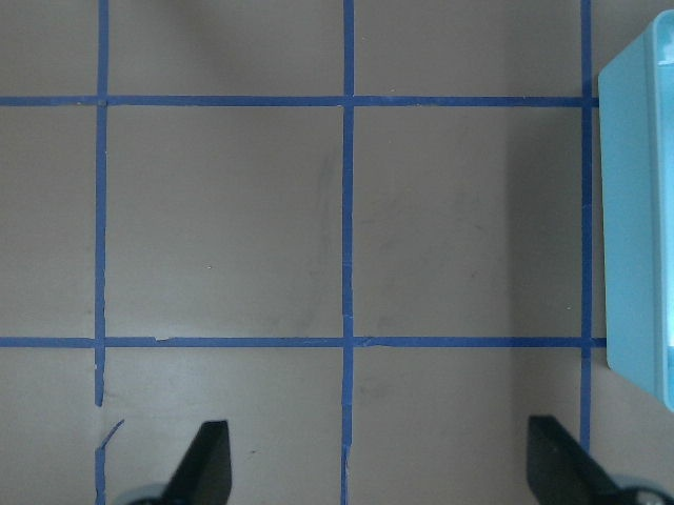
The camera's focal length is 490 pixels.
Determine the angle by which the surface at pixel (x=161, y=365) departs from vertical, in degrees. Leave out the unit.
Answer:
90
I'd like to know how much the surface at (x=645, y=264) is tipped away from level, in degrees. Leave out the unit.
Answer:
87
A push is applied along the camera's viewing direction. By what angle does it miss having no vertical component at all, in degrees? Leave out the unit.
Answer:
89
